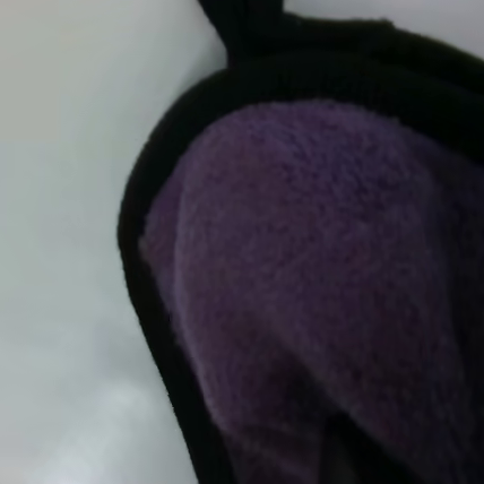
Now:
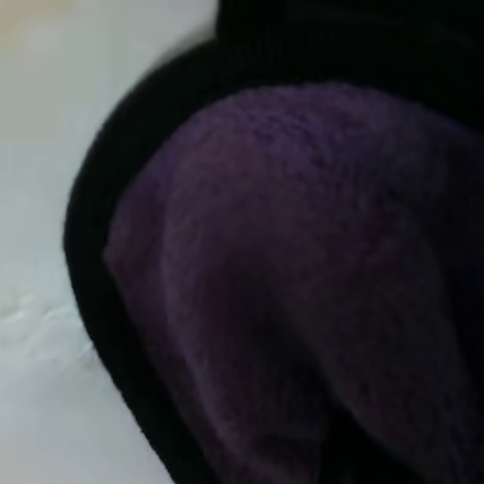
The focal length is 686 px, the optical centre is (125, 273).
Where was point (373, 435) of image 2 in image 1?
on the gripper
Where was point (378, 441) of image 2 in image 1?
on the gripper
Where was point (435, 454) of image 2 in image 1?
on the gripper
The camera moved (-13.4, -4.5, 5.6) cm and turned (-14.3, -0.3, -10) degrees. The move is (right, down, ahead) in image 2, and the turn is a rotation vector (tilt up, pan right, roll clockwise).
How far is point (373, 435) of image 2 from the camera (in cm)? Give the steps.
In image 1: it moves with the camera, so can't triangulate
Depth ~ 11.0 cm
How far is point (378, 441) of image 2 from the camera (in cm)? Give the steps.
In image 1: it moves with the camera, so can't triangulate
Depth ~ 10.7 cm
